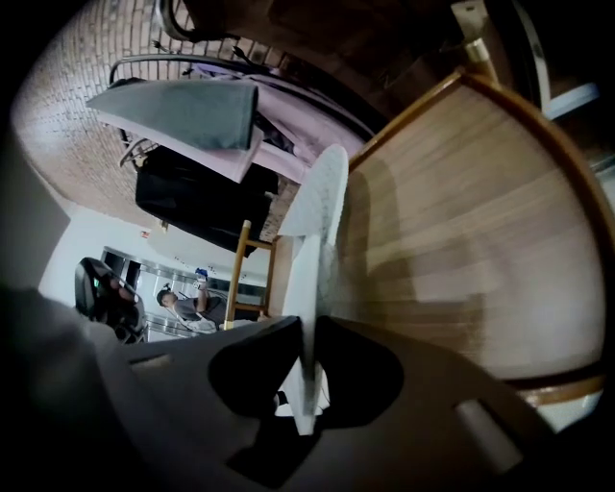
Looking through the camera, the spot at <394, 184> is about 5.2 inches away.
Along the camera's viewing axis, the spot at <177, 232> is 49.9 inches out.
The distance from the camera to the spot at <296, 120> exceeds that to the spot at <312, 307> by 6.2 inches.
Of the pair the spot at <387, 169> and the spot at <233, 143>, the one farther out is the spot at <233, 143>.
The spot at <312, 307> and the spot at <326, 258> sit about 1.5 inches from each other.
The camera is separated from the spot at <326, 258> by 4.4 inches.
